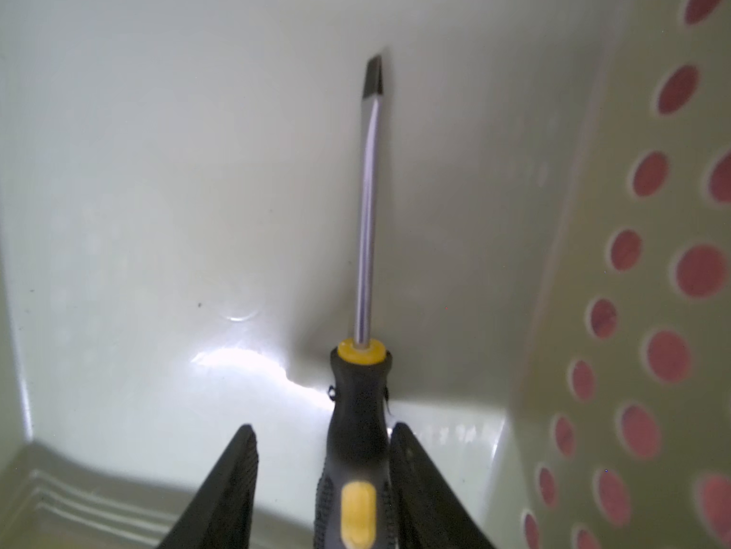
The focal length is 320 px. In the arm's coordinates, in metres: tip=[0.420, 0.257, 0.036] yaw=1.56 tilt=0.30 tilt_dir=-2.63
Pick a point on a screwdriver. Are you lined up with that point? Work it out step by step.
Screwdriver: pixel (355, 517)
Spot straight below the gripper: (331, 446)
Offset right in the picture ≈ 0.009 m
Offset up in the picture ≈ -0.007 m
Picture right, in the arm's axes = (cos(yaw), sin(yaw)) = (cos(1.56), sin(1.56)) = (0.011, 1.000)
Picture up, in the arm's axes = (-sin(yaw), cos(yaw)) = (-1.000, 0.011)
Move = offset right × picture right + offset up × picture up = 0.009 × (0.011, 1.000) + (-0.007) × (-1.000, 0.011) = (0.007, 0.009) m
Goal = tip + move = (0.420, 0.257) + (0.007, 0.009) = (0.427, 0.266) m
Distance to move = √(0.007² + 0.009²) = 0.011 m
Lined up (within 0.02 m)? 0.011 < 0.02, so yes
